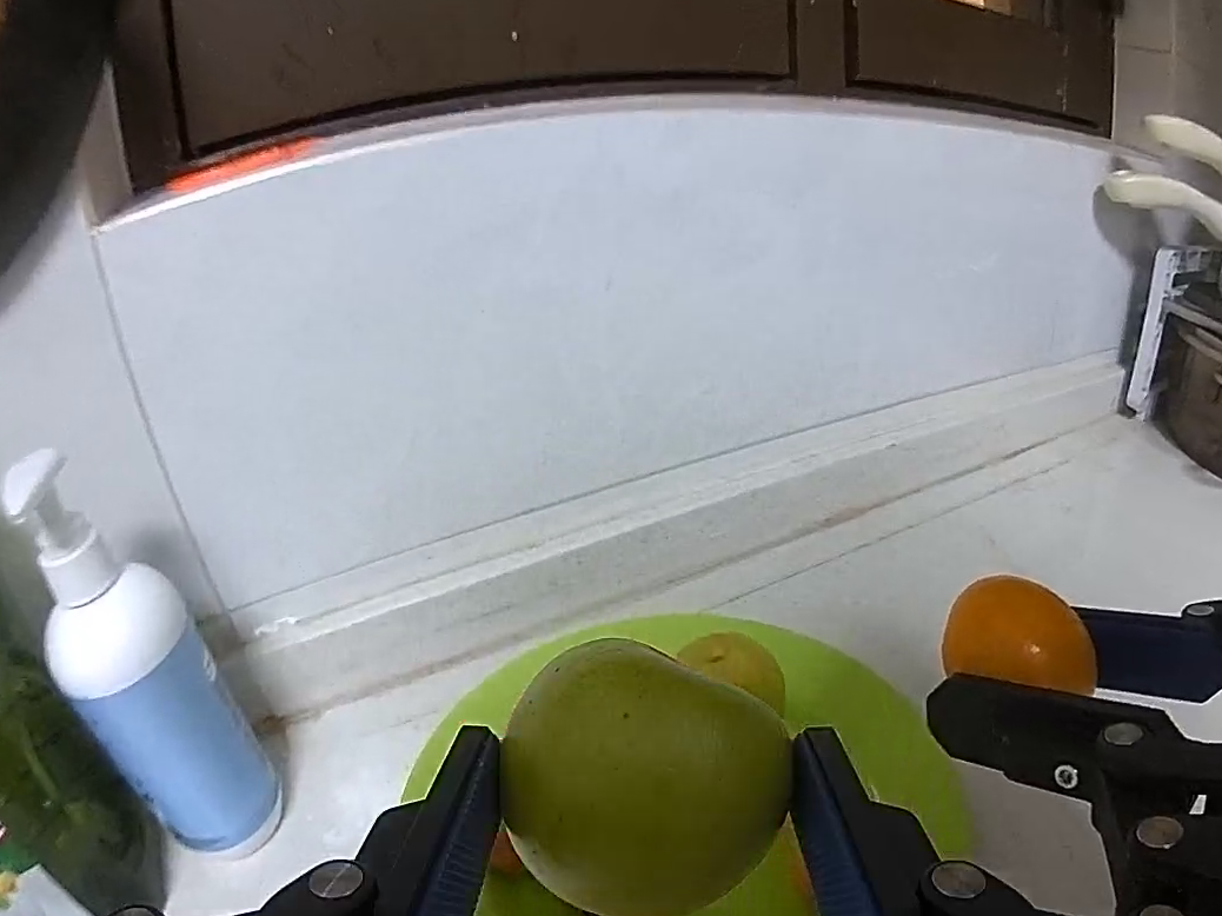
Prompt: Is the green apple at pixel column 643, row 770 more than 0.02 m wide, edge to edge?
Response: yes

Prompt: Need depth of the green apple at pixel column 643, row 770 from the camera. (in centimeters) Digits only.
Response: 9.8

